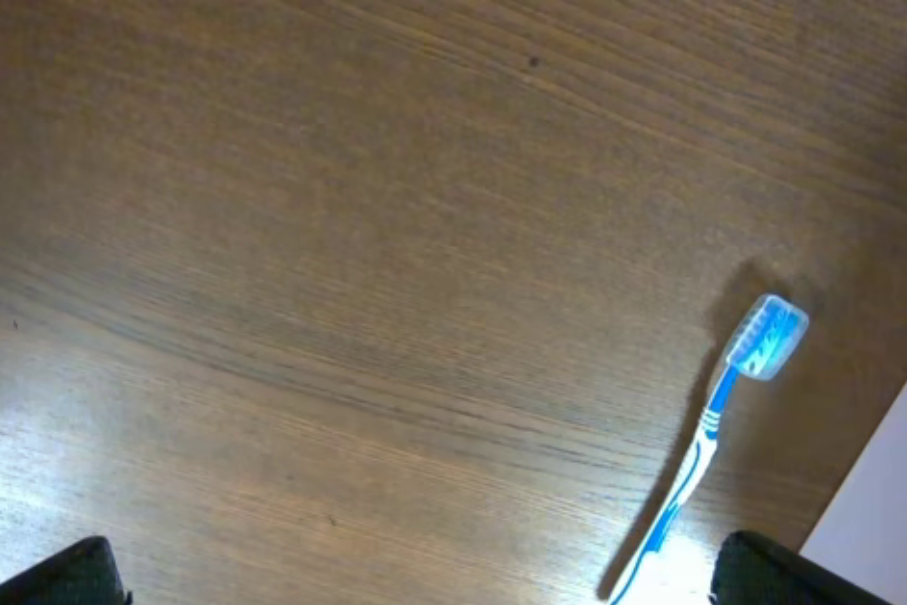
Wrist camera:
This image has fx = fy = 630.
In which lateral direction, left or right, does the blue toothbrush sit relative to the gripper? Answer: That's right.
The blue toothbrush — depth? [millimetres] No need to be exact. Answer: Approximately 276 millimeters.
